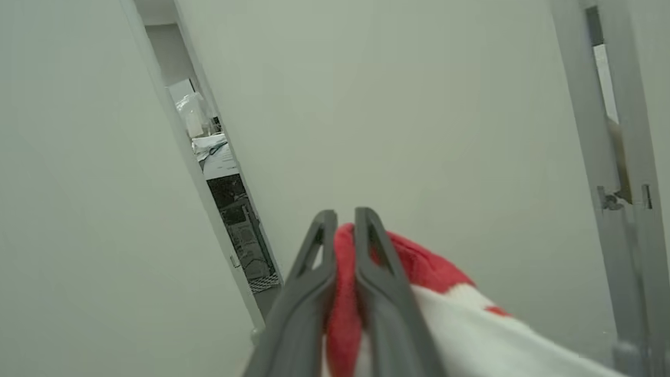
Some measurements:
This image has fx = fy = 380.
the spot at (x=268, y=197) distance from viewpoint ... 43 in
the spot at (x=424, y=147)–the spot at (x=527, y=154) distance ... 7 in
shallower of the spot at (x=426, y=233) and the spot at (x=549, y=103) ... the spot at (x=549, y=103)
